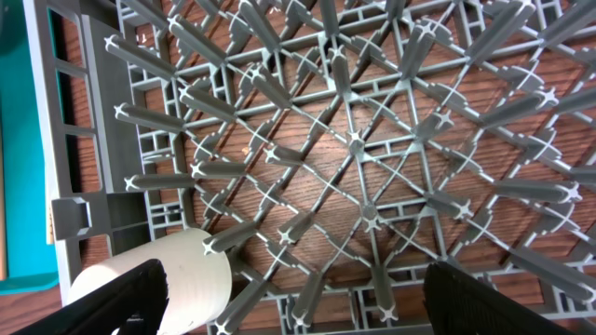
which way to nudge the arm for the teal tray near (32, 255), left or right
Pretty sure it's left.
Robot, how far forward along the approach axis is the teal tray from your fingertips?
Approximately 19.2 centimeters.
